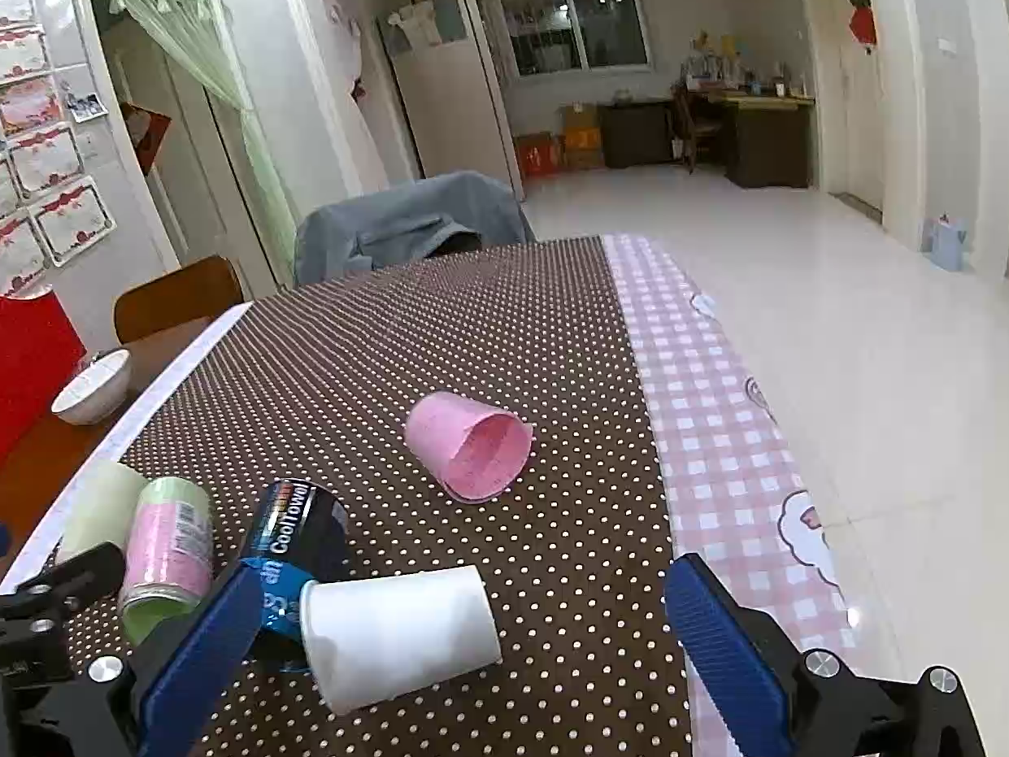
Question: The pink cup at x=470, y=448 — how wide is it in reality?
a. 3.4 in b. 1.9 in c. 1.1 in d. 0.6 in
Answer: a. 3.4 in

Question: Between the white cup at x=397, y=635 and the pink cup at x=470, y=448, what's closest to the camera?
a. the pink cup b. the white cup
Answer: b. the white cup

